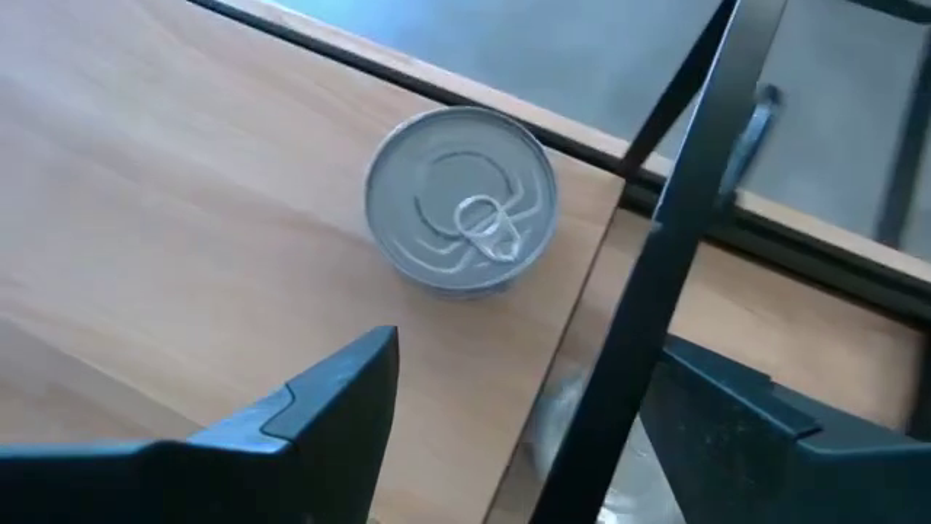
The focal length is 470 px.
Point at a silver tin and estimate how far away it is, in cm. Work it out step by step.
Position in the image: (460, 184)
Edge pixels: (394, 265), (527, 132)
Size in the image = √((527 − 394)² + (265 − 132)²) = 188 px
True size ≈ 8.2 cm
Depth = focal length × true size / size in the image = 470 × 8.2 / 188 = 20.5 cm
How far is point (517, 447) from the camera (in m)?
0.22
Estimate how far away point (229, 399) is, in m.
0.22
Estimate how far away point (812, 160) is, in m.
1.05
